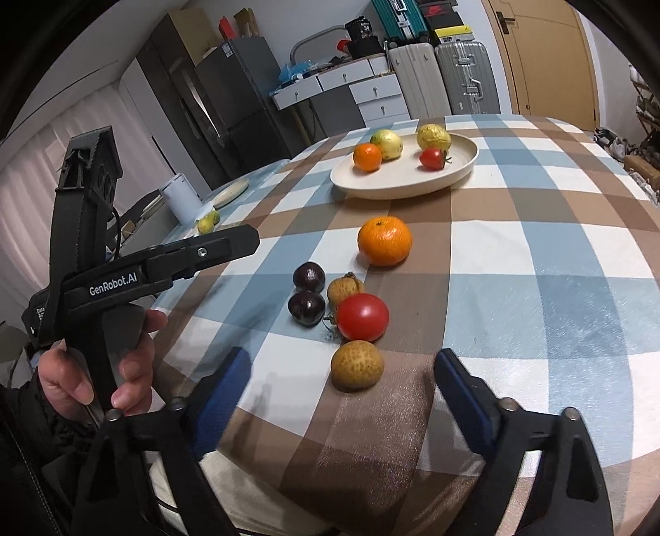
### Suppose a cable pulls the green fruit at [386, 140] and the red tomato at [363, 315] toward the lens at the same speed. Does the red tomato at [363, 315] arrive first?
yes

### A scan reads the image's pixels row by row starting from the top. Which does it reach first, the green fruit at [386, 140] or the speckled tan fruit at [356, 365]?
the green fruit

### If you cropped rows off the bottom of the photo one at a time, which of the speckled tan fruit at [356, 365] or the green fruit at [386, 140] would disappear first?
the speckled tan fruit

